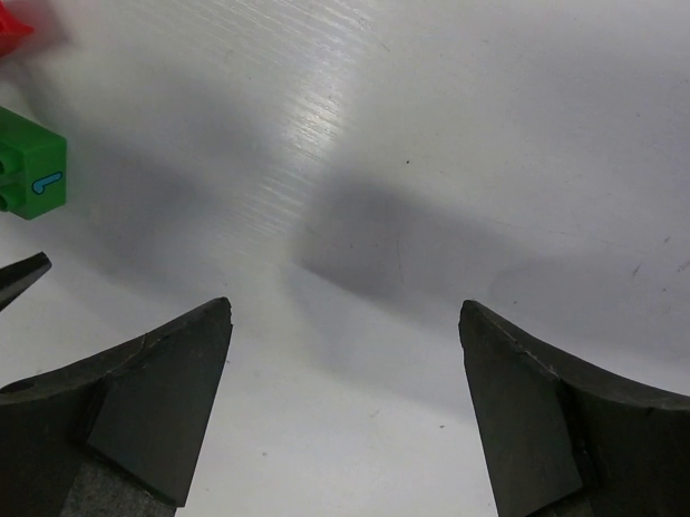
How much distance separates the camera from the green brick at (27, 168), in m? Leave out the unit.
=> 0.165
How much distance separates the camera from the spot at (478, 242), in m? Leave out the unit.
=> 0.149
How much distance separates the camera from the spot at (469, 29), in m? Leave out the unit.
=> 0.118
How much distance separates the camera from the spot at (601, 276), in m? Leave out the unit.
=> 0.143
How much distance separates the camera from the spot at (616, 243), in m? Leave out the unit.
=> 0.136
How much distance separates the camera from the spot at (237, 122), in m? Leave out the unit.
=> 0.151
